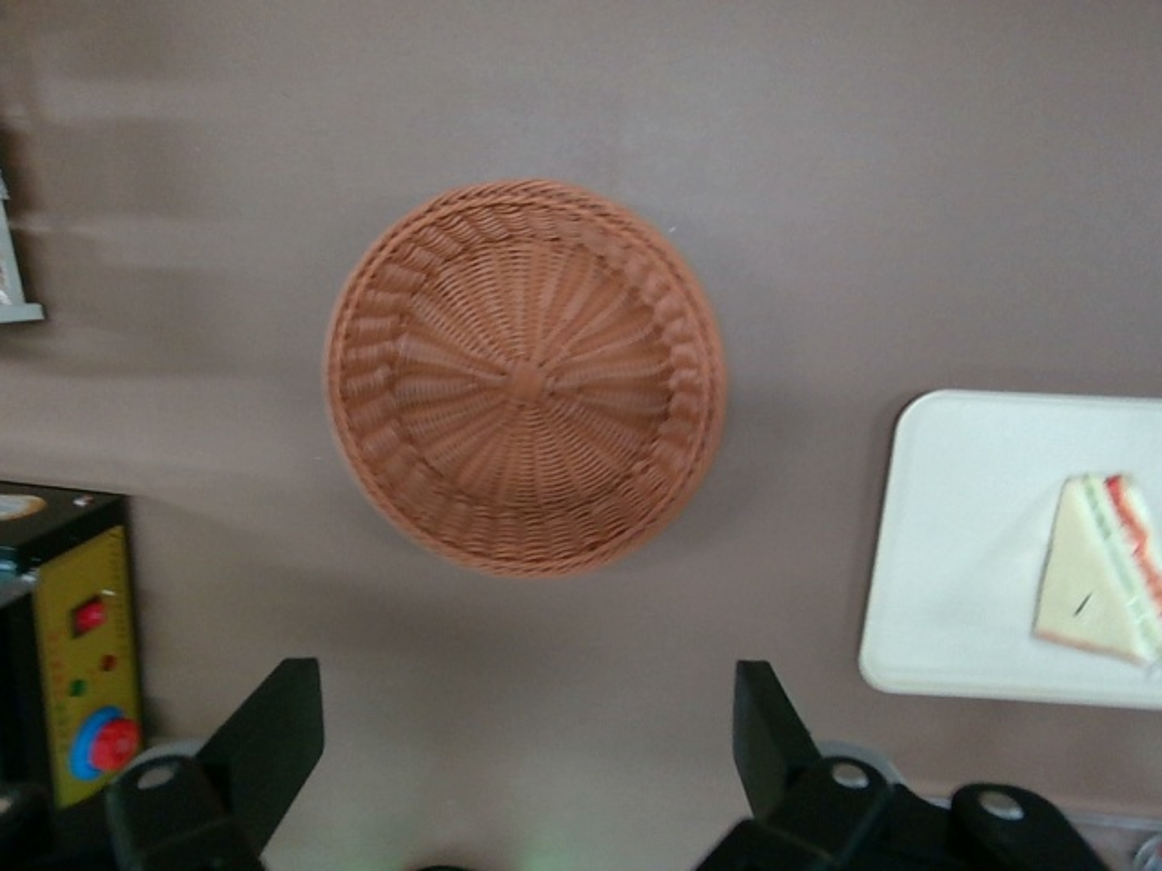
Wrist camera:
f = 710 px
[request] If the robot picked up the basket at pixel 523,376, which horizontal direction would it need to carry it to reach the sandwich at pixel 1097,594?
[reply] right
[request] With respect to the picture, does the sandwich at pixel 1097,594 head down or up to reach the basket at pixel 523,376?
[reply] up
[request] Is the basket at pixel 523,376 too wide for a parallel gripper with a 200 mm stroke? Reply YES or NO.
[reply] YES
